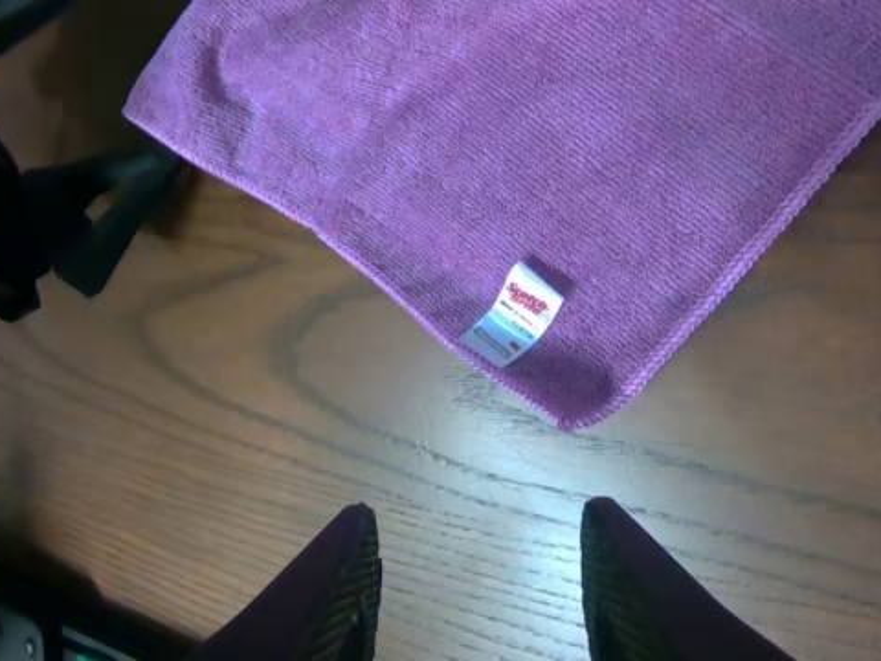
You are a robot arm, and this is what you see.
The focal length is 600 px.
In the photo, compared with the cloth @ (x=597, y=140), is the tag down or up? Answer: down
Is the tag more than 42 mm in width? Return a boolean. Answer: False
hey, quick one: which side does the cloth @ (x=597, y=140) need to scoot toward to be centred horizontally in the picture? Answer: left
